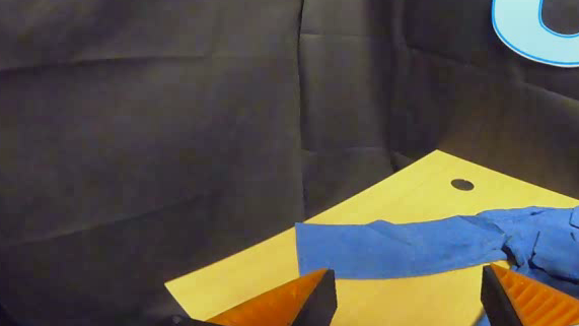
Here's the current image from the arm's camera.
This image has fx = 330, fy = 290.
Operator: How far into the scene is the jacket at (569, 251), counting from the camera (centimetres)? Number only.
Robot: 33.0
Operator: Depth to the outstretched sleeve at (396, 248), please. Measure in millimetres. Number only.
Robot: 410
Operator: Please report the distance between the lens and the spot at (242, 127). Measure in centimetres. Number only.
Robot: 74.0
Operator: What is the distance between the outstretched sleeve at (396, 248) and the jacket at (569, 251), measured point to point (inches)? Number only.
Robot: 10.6
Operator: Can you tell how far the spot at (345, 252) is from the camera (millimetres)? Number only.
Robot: 413
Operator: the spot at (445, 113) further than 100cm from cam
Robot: no
